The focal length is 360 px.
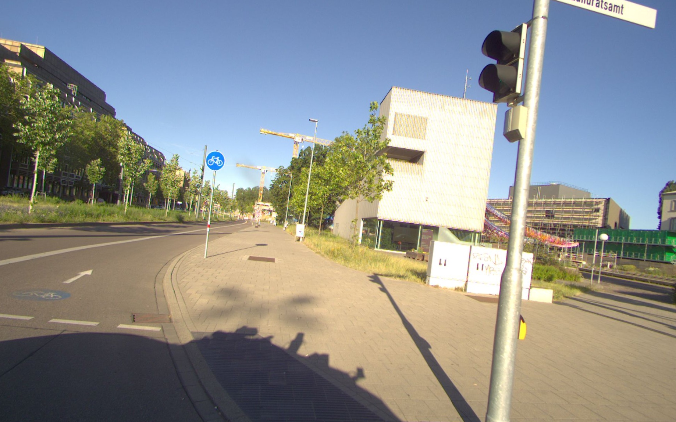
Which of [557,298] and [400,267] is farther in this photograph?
[400,267]

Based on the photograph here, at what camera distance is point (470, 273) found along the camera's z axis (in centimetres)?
1114

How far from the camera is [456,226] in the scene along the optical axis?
31354 millimetres

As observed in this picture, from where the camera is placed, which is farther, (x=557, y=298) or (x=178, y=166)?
(x=178, y=166)

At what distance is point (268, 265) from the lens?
11.1 metres

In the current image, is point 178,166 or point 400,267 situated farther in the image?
point 178,166

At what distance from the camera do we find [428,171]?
103 ft

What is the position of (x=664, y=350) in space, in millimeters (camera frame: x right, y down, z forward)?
(6105, 2505, 6738)

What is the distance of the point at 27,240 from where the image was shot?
10.2 metres

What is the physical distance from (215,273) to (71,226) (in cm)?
1132

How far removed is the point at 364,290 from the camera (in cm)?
891

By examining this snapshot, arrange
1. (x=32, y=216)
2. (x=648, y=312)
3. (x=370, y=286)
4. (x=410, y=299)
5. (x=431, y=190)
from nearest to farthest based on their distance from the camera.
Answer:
(x=410, y=299)
(x=370, y=286)
(x=648, y=312)
(x=32, y=216)
(x=431, y=190)

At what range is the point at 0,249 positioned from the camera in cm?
824

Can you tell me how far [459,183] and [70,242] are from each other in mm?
27914

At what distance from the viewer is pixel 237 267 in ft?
32.8

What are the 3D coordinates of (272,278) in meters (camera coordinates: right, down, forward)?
(-1.61, 1.59, 8.87)

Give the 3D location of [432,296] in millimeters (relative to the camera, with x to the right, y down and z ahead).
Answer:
(2447, 2138, 9321)

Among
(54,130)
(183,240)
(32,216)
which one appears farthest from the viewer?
(183,240)

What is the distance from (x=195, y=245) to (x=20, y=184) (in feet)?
223

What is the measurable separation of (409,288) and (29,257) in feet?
29.9

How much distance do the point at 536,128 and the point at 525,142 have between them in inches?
5.1

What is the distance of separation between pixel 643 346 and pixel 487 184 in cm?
2651

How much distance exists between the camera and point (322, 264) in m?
13.1
